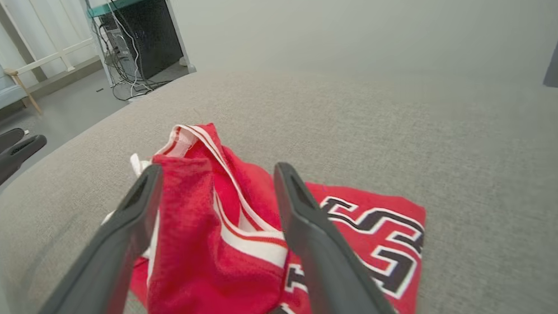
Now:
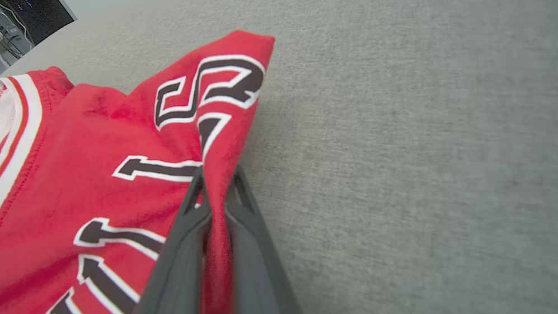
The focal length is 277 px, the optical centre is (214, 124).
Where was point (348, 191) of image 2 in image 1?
out of view
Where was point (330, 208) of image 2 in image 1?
out of view
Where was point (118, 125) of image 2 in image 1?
hidden
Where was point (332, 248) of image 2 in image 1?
out of view
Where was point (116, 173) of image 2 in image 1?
hidden
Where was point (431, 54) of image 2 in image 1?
out of view
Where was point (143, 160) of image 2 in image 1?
hidden
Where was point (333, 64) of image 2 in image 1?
[503, 212]
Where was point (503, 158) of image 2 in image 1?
out of view
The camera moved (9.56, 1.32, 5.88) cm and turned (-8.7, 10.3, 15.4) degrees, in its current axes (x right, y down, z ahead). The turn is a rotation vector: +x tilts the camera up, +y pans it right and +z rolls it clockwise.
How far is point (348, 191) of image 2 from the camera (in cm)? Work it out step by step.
Same point in image 1: out of view, so can't triangulate
Estimated depth ≈ 10.4 cm
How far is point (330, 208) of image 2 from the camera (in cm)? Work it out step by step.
Same point in image 1: out of view, so can't triangulate
Estimated depth ≈ 10.2 cm
